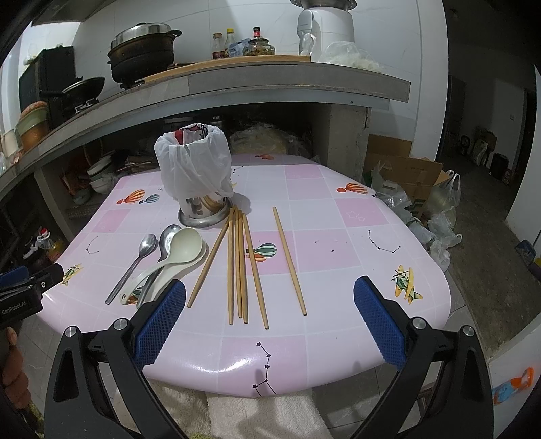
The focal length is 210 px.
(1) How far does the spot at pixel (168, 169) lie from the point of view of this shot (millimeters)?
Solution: 314 mm
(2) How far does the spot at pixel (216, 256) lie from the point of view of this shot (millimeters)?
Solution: 330 mm
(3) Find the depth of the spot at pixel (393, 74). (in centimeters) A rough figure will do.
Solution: 78 cm
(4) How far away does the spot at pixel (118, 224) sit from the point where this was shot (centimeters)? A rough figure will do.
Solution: 41 cm
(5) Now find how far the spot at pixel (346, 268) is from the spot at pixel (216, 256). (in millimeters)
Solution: 206 mm
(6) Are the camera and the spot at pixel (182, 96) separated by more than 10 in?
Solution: yes
